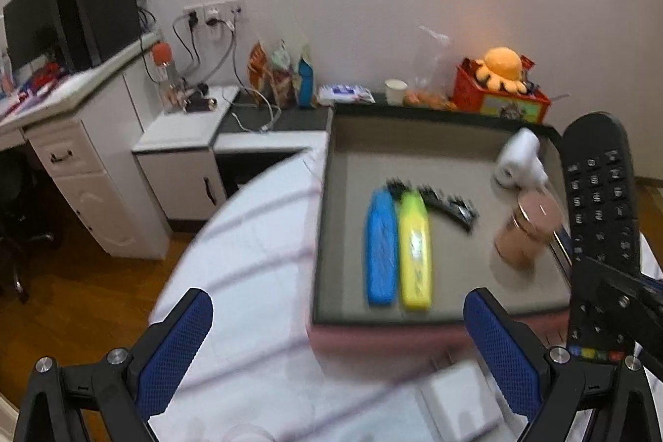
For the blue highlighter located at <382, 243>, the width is 3 cm.
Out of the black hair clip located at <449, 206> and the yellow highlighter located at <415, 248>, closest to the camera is the yellow highlighter.
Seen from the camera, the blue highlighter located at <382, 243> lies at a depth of 24 cm.
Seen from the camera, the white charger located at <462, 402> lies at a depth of 15 cm.
